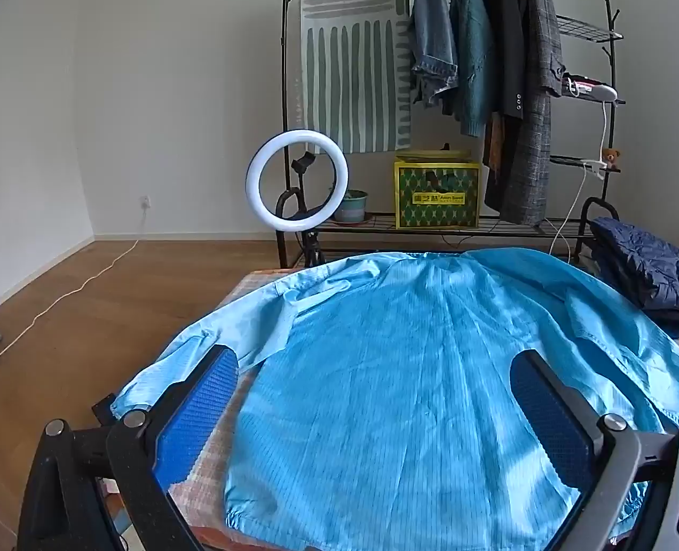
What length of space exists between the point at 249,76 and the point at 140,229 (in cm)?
126.3

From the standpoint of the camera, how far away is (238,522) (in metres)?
0.267

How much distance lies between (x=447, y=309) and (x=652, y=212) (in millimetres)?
1439

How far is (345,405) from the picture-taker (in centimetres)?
43.4

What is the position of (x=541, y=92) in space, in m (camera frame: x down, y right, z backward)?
(-0.585, 0.633, -0.789)

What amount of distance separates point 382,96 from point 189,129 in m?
1.158

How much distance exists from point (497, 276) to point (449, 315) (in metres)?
0.189

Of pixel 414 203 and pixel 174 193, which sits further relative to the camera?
pixel 174 193

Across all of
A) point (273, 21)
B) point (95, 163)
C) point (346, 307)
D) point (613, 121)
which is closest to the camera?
point (346, 307)

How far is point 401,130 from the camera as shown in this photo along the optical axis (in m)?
1.141

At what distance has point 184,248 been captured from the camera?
6.078 feet

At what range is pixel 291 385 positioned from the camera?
0.469 m

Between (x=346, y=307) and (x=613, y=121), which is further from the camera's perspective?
(x=613, y=121)

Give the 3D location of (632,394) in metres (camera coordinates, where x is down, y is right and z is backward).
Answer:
(0.203, 0.461, -0.346)

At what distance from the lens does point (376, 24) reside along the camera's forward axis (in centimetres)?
94.5

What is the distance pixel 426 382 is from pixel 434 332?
0.119 meters

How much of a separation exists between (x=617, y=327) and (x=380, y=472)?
20.77 inches

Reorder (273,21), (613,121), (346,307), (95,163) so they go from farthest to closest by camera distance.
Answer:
1. (95,163)
2. (273,21)
3. (613,121)
4. (346,307)

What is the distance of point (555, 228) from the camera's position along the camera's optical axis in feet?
3.896

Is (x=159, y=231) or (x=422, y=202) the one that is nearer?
(x=422, y=202)

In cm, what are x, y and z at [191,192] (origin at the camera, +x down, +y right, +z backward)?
(-48.6, -90.1, -180.3)

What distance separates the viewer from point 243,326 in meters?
0.601

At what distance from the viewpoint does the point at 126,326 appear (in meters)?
1.169
